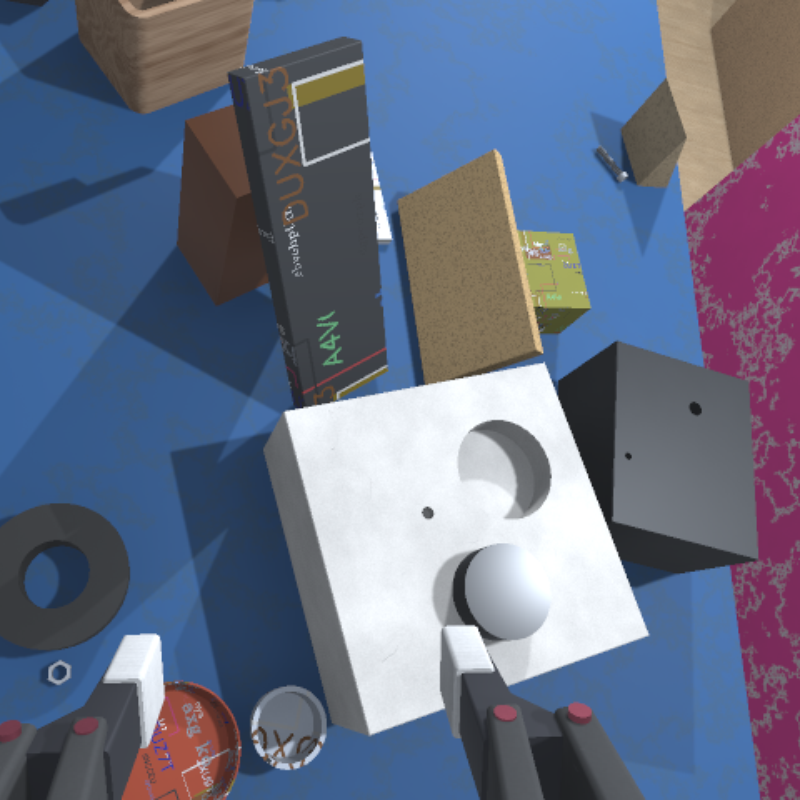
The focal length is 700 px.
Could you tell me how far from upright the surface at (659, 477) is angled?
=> 90°
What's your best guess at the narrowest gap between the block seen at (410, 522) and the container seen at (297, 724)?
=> 0.6 centimetres
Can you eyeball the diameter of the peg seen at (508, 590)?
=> 4.3 centimetres
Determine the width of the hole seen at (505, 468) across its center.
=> 5.3 centimetres
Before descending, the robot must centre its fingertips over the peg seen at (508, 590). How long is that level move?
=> 12.4 centimetres
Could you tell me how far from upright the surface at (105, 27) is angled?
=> 0°
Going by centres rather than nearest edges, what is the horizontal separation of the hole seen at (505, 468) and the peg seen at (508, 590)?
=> 6.4 centimetres
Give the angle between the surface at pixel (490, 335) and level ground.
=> 53°
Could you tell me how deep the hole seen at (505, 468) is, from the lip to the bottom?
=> 1.8 centimetres
